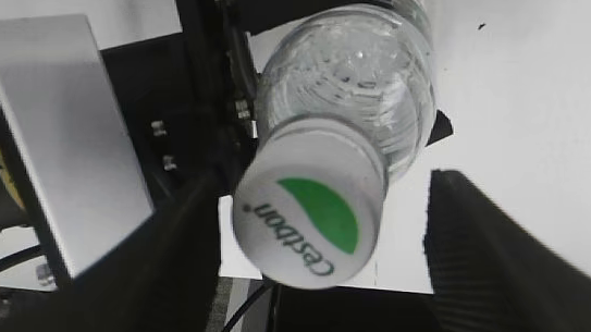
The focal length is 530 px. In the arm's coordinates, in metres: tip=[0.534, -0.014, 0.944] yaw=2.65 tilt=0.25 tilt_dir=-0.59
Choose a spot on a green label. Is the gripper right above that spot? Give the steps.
Green label: pixel (329, 211)
Spot straight below the gripper: (325, 211)
Offset right in the picture ≈ 0.003 m
Offset up in the picture ≈ 0.007 m
Picture right, in the arm's axes = (cos(yaw), sin(yaw)) = (cos(2.65), sin(2.65)) = (-0.882, 0.472)
Picture up, in the arm's axes = (-sin(yaw), cos(yaw)) = (-0.472, -0.882)
Move = offset right × picture right + offset up × picture up = 0.003 × (-0.882, 0.472) + 0.007 × (-0.472, -0.882) = (-0.006, -0.005) m
New position = tip + move = (0.534, -0.014) + (-0.006, -0.005) = (0.528, -0.019) m
Distance to move = √((-0.006)² + (-0.005)²) = 0.008 m
Lined up (within 0.02 m)? 0.008 < 0.02, so yes
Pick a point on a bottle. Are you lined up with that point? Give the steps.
Bottle: pixel (339, 54)
Spot straight below the gripper: (325, 211)
Offset right in the picture ≈ -0.009 m, ignoring height (the point only appears right of the landing spot because of the viewpoint)
Offset up in the picture ≈ 0.018 m
Picture right, in the arm's axes = (cos(yaw), sin(yaw)) = (cos(2.65), sin(2.65)) = (-0.882, 0.472)
Picture up, in the arm's axes = (-sin(yaw), cos(yaw)) = (-0.472, -0.882)
Move = offset right × picture right + offset up × picture up = -0.009 × (-0.882, 0.472) + 0.018 × (-0.472, -0.882) = (-0.001, -0.020) m
New position = tip + move = (0.534, -0.014) + (-0.001, -0.020) = (0.533, -0.034) m
Distance to move = √((-0.001)² + (-0.020)²) = 0.02002 m
Lined up (within 0.02 m)? 0.02002 ≥ 0.02, so no
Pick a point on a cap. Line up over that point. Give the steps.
Cap: pixel (309, 196)
Spot straight below the gripper: (325, 211)
Offset right in the picture ≈ -0.002 m
Offset up in the picture ≈ 0.009 m
Picture right, in the arm's axes = (cos(yaw), sin(yaw)) = (cos(2.65), sin(2.65)) = (-0.882, 0.472)
Picture up, in the arm's axes = (-sin(yaw), cos(yaw)) = (-0.472, -0.882)
Move = offset right × picture right + offset up × picture up = -0.002 × (-0.882, 0.472) + 0.009 × (-0.472, -0.882) = (-0.002, -0.009) m
New position = tip + move = (0.534, -0.014) + (-0.002, -0.009) = (0.532, -0.023) m
Distance to move = √((-0.002)² + (-0.009)²) = 0.009 m
Already lined up (within 0.02 m)? 0.009 < 0.02, so yes
